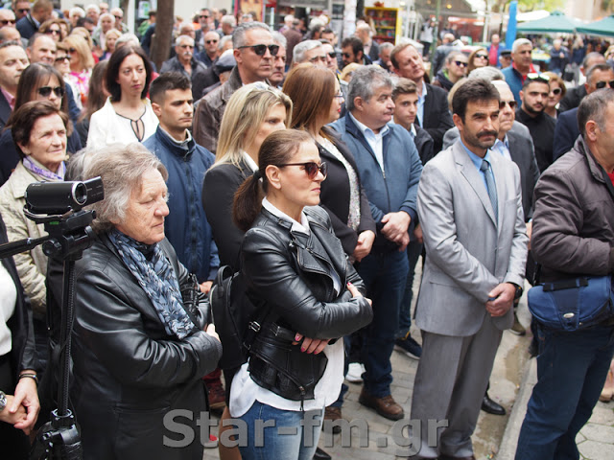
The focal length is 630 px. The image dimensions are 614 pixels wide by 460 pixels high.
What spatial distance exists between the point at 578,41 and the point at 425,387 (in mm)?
30255

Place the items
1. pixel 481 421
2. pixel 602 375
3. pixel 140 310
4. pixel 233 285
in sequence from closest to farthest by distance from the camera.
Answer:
pixel 140 310
pixel 233 285
pixel 602 375
pixel 481 421

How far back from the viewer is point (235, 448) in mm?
2926

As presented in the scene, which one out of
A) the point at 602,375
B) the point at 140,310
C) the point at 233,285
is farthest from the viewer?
the point at 602,375

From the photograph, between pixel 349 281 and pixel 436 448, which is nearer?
pixel 349 281

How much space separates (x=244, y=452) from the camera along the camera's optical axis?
2793 millimetres

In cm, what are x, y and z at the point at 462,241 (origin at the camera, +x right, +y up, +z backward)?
(91, -7, -369)

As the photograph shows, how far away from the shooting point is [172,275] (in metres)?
2.62

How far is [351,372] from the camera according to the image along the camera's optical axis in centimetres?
504

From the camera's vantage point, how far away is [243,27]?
18.0 ft

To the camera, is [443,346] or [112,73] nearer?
[443,346]

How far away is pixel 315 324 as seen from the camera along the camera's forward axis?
8.38 ft

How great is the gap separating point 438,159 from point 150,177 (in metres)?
1.90

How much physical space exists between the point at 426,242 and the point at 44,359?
2.17 m

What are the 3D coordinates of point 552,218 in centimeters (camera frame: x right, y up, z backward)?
(128, 6, -329)

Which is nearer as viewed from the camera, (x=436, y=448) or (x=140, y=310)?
(x=140, y=310)

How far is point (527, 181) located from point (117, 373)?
153 inches

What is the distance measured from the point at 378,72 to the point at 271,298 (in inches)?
98.0

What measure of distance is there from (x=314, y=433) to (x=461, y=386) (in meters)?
1.46

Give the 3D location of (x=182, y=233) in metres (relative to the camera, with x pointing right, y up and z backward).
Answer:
(-0.76, -0.02, -3.84)

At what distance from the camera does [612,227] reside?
3.32 m

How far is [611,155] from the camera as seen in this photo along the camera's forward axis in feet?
11.1

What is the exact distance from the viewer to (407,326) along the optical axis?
556cm
